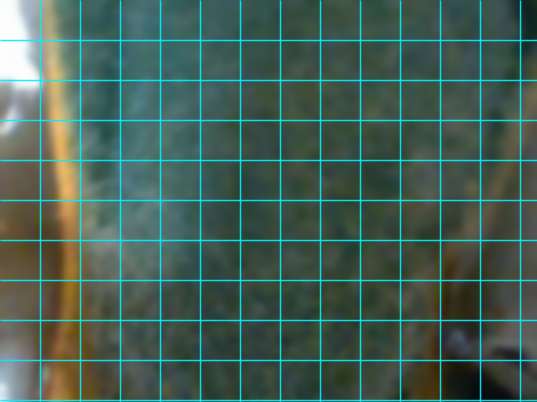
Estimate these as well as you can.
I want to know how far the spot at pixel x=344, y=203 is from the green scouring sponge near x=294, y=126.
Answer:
0.011 metres.
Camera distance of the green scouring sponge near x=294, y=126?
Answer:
0.085 metres.
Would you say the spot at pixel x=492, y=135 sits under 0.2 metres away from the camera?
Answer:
Yes.
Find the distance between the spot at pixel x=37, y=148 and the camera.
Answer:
0.091 metres.
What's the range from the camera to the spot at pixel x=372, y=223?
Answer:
0.091 metres.
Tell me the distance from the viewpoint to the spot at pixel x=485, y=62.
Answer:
0.088 metres.
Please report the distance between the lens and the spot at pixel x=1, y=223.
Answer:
0.095 metres.
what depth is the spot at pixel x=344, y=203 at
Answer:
0.089 metres.
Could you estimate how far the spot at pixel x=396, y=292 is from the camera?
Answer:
0.094 metres.
